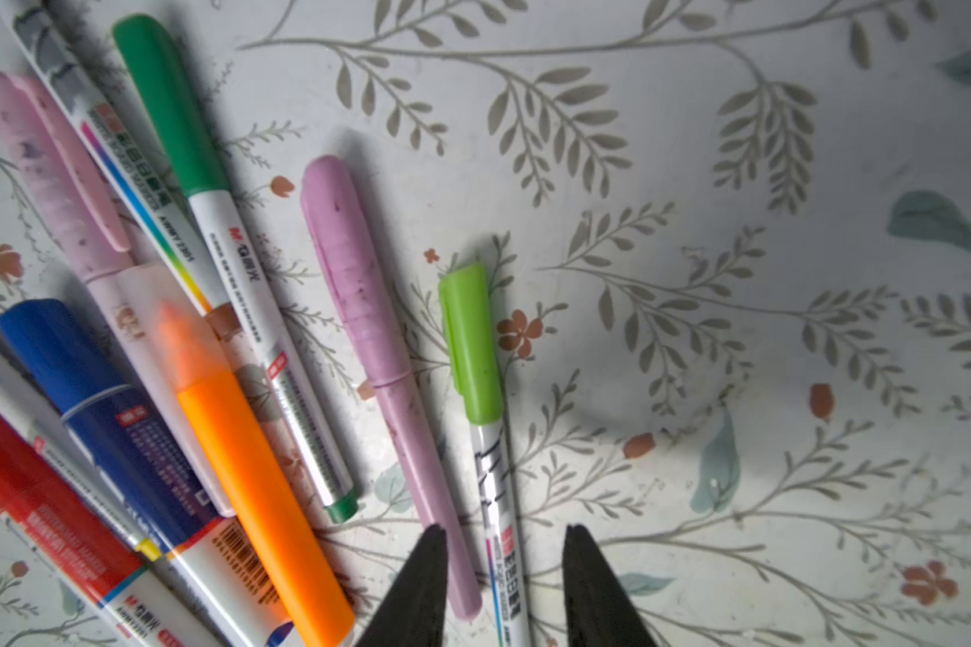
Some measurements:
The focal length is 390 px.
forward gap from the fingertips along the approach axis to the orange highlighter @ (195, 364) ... 3.9 cm
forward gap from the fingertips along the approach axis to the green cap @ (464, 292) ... 3.4 cm
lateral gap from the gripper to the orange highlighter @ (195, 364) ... Left by 9.3 cm
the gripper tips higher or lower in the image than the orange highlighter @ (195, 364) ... Lower
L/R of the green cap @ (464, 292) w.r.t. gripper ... Left
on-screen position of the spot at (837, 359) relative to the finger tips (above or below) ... Above
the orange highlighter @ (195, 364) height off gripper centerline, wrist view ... Up by 2.5 cm
